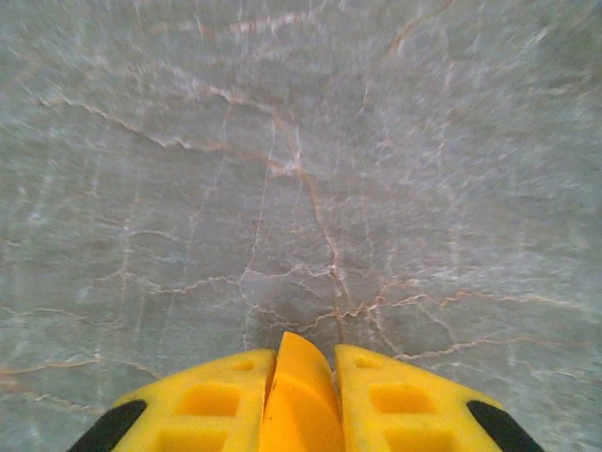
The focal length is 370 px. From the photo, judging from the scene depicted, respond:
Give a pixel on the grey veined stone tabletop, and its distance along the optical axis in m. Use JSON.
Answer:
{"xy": [282, 141], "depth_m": 0.125}

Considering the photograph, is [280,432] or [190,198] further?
[190,198]

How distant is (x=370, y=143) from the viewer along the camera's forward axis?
0.122 metres

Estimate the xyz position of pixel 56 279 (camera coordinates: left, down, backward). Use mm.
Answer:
(87, 20, -128)

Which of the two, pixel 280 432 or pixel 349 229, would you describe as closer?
pixel 280 432

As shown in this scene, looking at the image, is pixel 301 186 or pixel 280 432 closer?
pixel 280 432

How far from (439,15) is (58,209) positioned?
0.489 feet

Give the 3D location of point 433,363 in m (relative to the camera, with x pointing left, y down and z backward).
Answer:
(-0.040, 0.044, -0.114)

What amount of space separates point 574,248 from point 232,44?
0.430ft

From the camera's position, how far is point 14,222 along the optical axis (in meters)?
0.132

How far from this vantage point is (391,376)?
0.238ft

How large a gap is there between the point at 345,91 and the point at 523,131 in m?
0.059

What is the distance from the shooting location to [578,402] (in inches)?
4.29

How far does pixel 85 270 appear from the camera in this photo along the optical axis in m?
0.128

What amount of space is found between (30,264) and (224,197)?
0.074 meters

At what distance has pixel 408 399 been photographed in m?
0.071

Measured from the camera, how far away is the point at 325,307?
119 mm

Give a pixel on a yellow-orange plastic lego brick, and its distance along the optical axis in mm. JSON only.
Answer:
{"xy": [299, 405], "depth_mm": 78}

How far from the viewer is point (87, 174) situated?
0.131m
